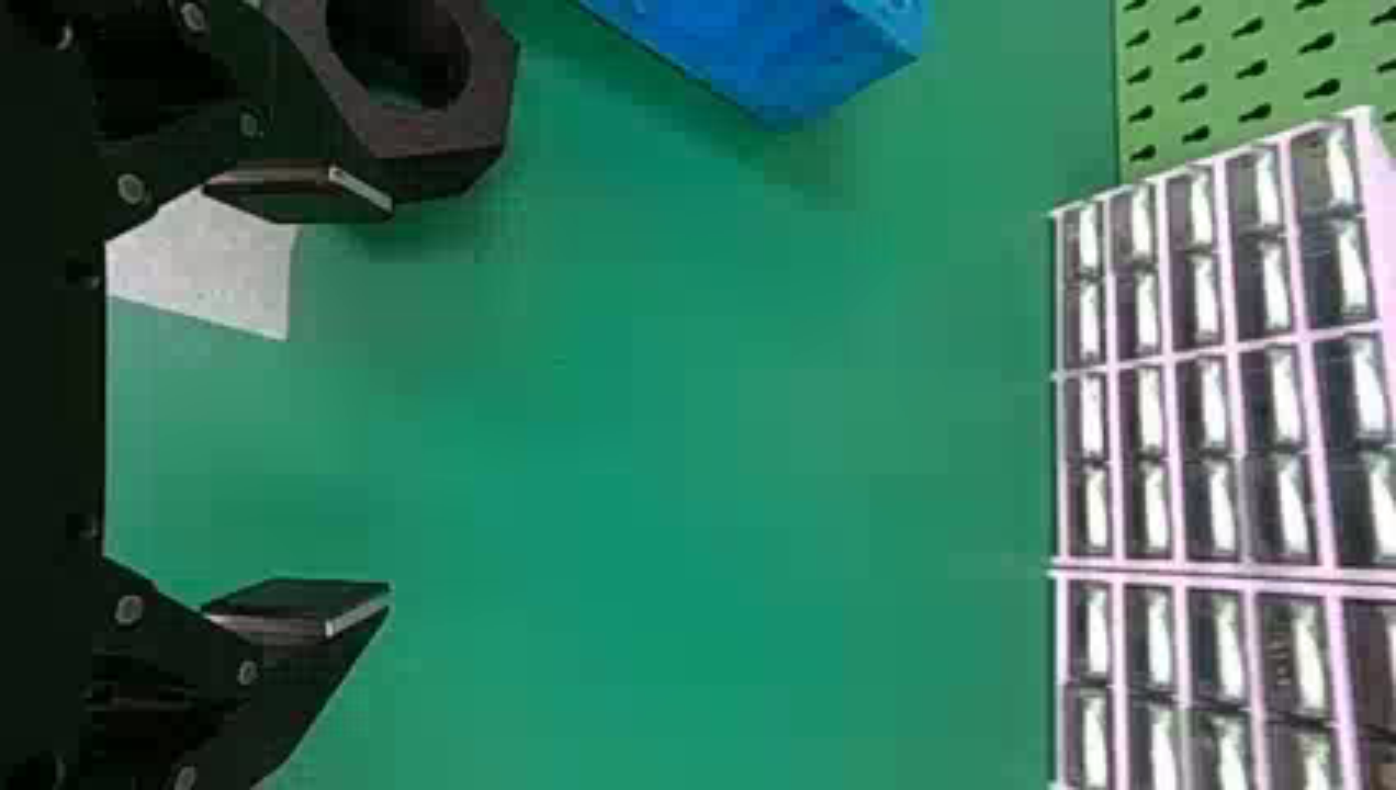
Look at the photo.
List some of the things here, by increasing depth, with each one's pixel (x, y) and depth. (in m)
black hexagonal nut: [426, 87], 0.304 m
pink compartment organizer: [1223, 571], 0.488 m
green pegboard: [1196, 77], 0.738 m

